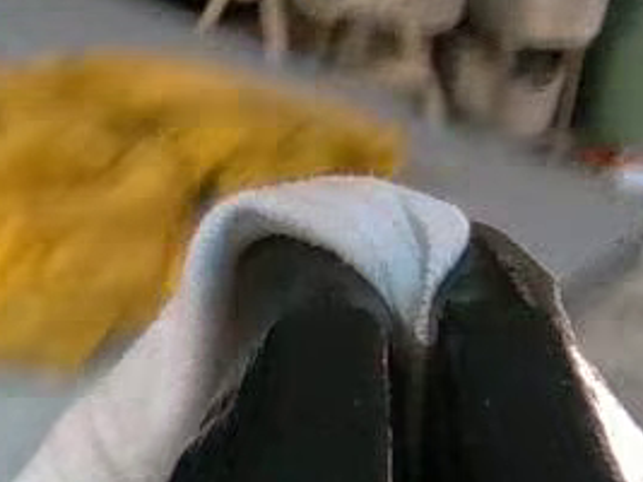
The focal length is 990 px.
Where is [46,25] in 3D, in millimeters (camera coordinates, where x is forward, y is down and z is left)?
(998, -221, 282)

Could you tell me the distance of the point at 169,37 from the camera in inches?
39.18

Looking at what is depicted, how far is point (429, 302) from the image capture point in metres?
0.08

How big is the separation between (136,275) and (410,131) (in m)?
0.41

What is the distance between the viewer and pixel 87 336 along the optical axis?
0.50 metres

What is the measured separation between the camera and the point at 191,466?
6.8 centimetres

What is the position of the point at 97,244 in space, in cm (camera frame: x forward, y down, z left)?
(51.5, 0.2, 11.7)

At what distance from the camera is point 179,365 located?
9.5cm

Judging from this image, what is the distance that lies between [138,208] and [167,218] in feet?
0.06

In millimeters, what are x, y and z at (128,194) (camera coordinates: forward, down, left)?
(554, -26, 109)

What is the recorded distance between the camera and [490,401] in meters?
0.07

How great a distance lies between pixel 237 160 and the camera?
67.4 centimetres

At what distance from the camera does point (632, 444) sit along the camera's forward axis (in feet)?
0.22

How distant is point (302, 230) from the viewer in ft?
0.29
